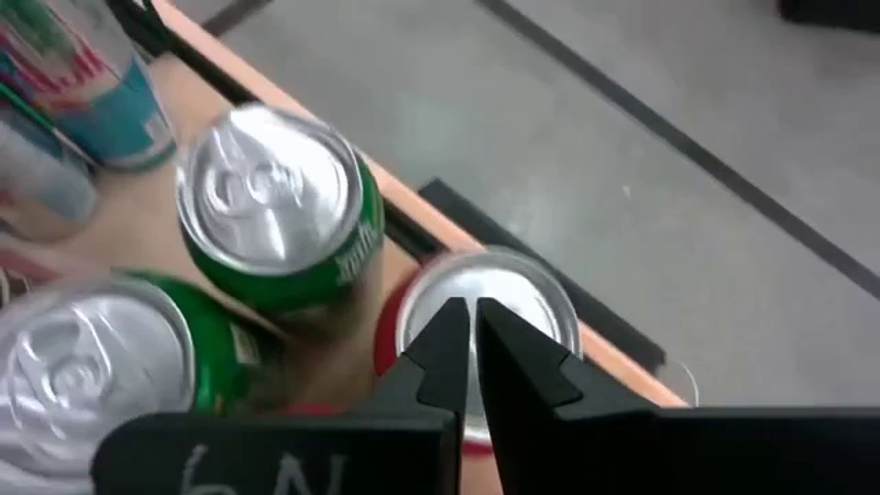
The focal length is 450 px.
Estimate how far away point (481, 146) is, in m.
1.283
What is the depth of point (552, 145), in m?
1.317
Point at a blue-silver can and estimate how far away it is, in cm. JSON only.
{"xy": [72, 63], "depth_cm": 17.7}
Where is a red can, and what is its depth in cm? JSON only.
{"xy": [492, 274], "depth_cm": 12.1}
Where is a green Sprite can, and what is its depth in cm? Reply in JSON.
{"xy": [279, 200], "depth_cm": 12.8}
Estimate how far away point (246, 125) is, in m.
0.131
